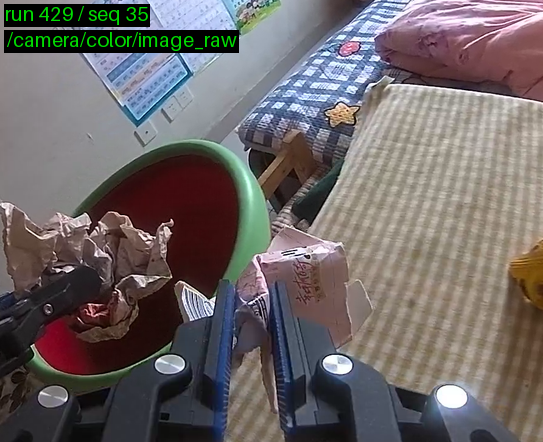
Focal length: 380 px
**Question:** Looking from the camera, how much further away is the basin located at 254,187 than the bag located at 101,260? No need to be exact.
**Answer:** 3 inches

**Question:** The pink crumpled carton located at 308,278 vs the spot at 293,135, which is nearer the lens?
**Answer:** the pink crumpled carton located at 308,278

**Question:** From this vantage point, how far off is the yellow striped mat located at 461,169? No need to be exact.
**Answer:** 11 inches

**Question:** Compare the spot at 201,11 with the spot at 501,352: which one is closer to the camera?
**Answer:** the spot at 501,352

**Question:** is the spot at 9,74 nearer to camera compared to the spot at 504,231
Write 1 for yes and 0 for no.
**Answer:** 0

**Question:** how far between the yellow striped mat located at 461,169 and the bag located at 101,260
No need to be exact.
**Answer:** 10 inches

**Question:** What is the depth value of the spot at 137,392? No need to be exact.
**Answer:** 3 inches

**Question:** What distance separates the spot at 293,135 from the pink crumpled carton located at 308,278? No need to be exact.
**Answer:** 29 inches

